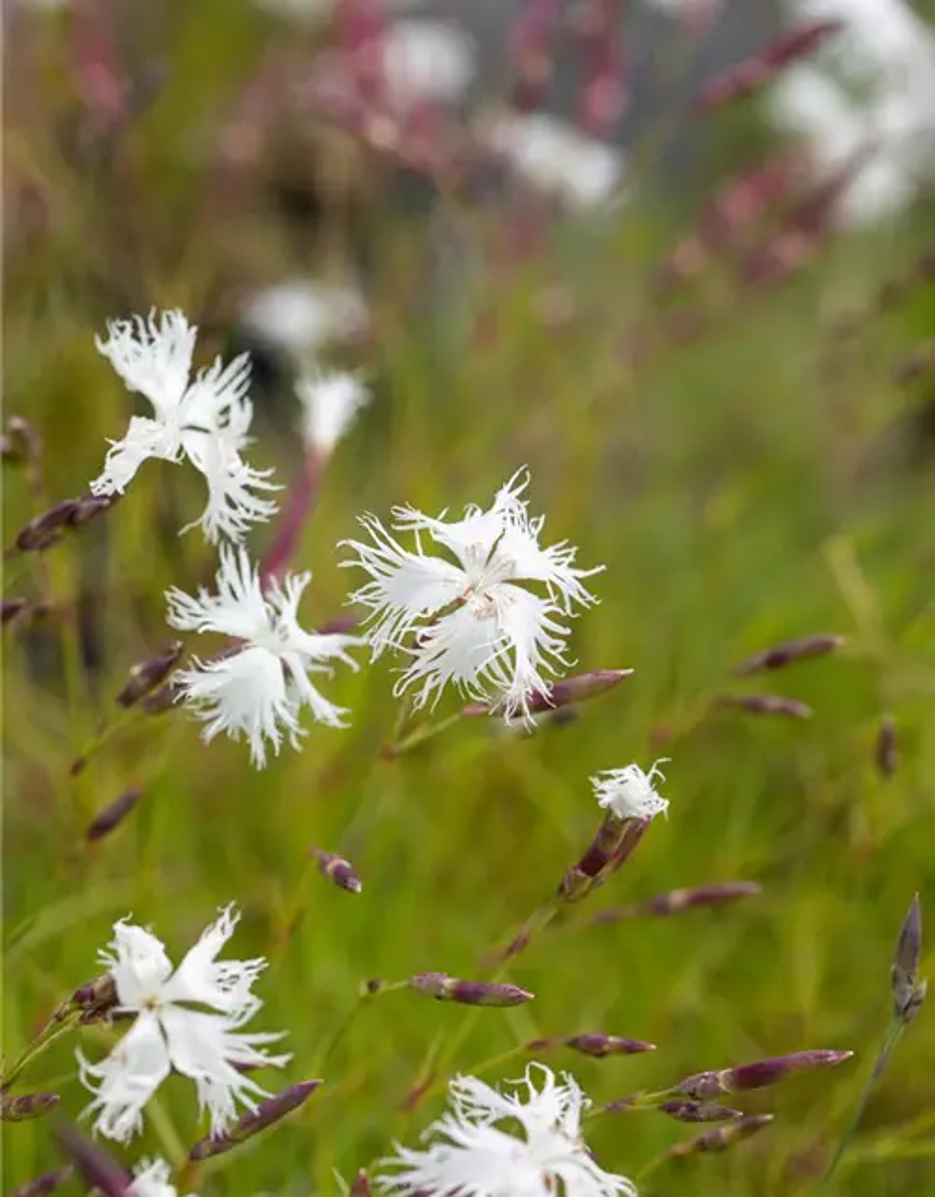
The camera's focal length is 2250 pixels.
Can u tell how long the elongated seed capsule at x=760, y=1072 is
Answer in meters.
0.021
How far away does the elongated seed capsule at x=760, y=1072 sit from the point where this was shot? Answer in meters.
0.270
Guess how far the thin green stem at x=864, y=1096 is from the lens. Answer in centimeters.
27.2
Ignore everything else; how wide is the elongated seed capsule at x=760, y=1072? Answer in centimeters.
0.3
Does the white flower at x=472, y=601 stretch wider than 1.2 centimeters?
yes
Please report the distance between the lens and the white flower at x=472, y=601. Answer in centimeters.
27.5
